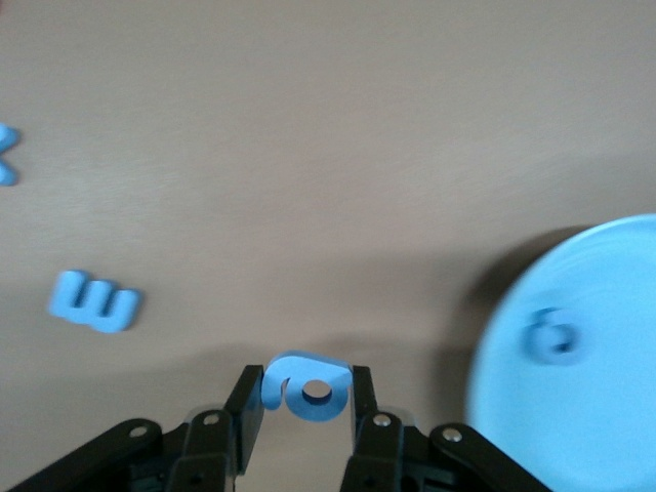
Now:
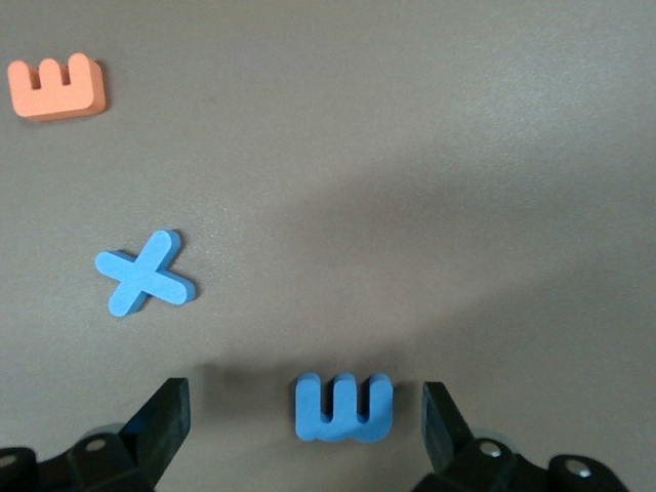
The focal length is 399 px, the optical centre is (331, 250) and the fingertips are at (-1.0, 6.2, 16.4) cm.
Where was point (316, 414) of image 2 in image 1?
[66, 300]
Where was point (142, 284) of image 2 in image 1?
out of view
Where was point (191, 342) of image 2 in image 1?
out of view
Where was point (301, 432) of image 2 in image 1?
[51, 307]
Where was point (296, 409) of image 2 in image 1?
[53, 292]
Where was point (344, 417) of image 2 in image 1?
[88, 308]
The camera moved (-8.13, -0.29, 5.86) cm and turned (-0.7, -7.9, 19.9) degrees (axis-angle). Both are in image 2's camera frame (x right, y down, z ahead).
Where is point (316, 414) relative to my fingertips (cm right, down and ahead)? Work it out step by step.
In image 1: (66, 300)
Lens distortion: small
Without the rotation = (66, 300) rotated by (0.7, 7.9, -19.9) degrees = (167, 363)
Shift in x = 167 − 316 = -149 px
Pixels from centre = 167 − 331 = -164 px
Depth = (focal length × move right − pixels from centre × move ahead) / shift = (399 × (-8.13) − (-164) × 5.86) / (-149) = (-3243.87 − (-961.04)) / (-149) = -2282.83 / (-149) = 15.3 cm
Right of the camera = (x − centre x) × depth / focal length = (316 − 331) × 15.3 / 399 = -0.6 cm
Down from the camera = (y − centre y) × depth / focal length = (414 − 250) × 15.3 / 399 = 6.3 cm
From the fingertips = (right, down, depth) − fingertips = (-0.6, 6.3, 15.3) − (-1.0, 6.2, 16.4) = (0.4, 0.1, -1.1) cm
Between the fingers? yes
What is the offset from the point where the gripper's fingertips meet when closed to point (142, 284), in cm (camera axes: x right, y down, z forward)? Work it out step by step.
In image 1: out of view, so can't triangulate
Estimated depth ≈ 15.0 cm
Right of the camera = (x − centre x) × depth / focal length = (142 − 331) × 15.0 / 399 = -7.1 cm
Down from the camera = (y − centre y) × depth / focal length = (284 − 250) × 15.0 / 399 = 1.3 cm
From the fingertips = (right, down, depth) − fingertips = (-7.1, 1.3, 15.0) − (-1.0, 6.2, 16.4) = (-6.1, -4.9, -1.4) cm
Between the fingers? no
